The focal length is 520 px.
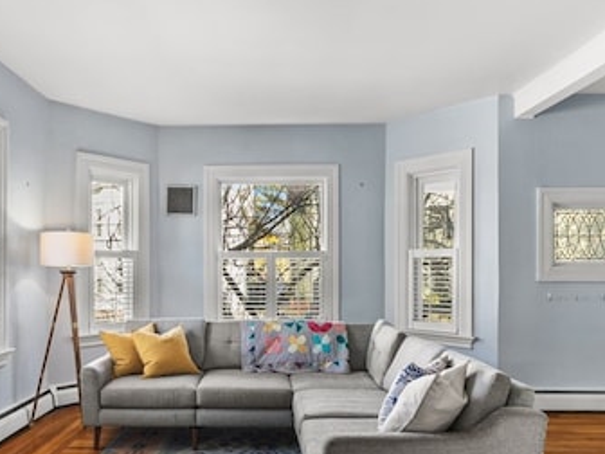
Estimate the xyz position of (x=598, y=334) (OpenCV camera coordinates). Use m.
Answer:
(2.41, 0.90, 4.41)

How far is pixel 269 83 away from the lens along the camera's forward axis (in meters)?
4.06

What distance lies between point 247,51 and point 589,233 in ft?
10.4

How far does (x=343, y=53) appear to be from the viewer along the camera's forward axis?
11.7 ft

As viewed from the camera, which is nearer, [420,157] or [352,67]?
[352,67]

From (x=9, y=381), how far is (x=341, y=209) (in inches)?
127

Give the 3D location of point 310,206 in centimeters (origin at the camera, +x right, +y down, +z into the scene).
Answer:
(6, -19, 520)

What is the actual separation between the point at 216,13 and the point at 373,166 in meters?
2.62

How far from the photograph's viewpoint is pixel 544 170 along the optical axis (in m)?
4.53

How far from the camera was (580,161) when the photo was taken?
15.0 ft

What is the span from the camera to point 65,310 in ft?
14.0

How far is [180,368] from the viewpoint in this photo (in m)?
3.57

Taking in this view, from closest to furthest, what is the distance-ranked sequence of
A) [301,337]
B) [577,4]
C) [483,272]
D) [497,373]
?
[497,373], [577,4], [301,337], [483,272]

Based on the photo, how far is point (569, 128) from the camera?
4.57 metres

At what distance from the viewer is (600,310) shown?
4.43 metres

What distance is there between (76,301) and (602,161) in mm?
4565

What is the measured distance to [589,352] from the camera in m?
4.40

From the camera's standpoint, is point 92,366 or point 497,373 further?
point 92,366

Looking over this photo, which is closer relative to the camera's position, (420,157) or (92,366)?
(92,366)

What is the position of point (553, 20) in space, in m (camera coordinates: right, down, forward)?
(1.41, -1.15, 3.19)

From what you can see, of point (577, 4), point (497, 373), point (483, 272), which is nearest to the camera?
point (497, 373)

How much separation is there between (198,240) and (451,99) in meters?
2.58

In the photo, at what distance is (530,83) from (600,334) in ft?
6.88
